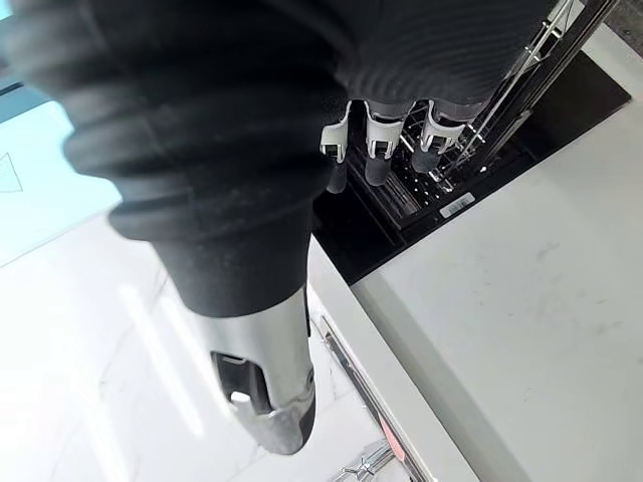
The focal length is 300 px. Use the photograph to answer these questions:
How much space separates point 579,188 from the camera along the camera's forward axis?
51.3cm

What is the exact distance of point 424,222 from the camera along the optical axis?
477mm

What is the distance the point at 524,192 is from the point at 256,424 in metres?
0.582

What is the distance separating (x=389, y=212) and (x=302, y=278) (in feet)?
1.428

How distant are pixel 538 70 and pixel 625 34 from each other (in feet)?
1.577

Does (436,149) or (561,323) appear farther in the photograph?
(561,323)

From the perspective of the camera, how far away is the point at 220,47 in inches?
1.68

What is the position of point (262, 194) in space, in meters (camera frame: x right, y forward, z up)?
(-0.008, 0.050, 0.010)

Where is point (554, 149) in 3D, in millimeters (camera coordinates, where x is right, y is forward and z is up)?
(419, 534, 183)

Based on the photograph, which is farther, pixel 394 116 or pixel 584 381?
pixel 584 381

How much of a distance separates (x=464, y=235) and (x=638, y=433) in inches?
13.52

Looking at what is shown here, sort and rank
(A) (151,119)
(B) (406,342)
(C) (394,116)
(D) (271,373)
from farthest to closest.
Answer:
(B) (406,342)
(C) (394,116)
(D) (271,373)
(A) (151,119)

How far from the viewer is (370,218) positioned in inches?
18.51

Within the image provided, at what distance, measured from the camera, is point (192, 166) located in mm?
47

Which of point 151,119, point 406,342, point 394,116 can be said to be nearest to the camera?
point 151,119

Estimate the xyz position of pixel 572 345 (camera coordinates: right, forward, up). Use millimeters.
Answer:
(362, 429, -129)

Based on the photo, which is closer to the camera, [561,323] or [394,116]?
[394,116]

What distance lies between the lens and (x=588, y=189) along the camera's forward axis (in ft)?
1.684

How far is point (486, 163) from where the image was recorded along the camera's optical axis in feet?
1.649

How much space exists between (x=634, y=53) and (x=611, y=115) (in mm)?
150

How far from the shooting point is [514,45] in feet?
0.232

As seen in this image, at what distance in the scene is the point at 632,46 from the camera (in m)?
0.563

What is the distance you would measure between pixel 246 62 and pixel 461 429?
0.456m
